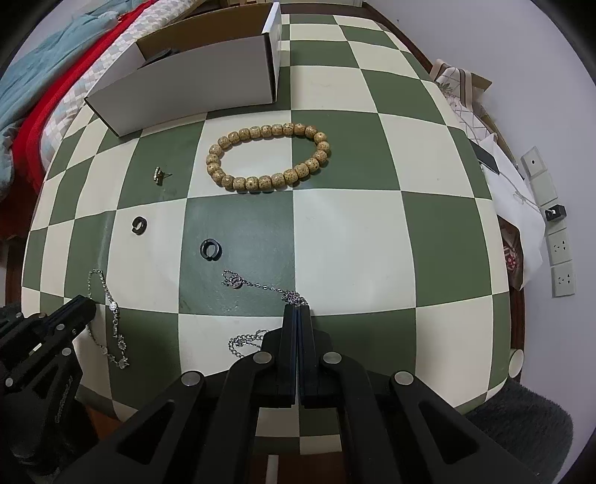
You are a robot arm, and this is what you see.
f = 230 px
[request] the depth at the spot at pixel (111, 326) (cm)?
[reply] 12.6 cm
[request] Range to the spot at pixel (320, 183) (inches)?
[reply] 5.8 in
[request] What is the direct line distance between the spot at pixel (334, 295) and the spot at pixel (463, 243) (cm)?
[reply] 10.5 cm
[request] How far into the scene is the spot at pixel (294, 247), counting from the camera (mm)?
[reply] 137 mm
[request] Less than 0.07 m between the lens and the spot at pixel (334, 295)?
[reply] No
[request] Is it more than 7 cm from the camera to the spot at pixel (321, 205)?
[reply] Yes
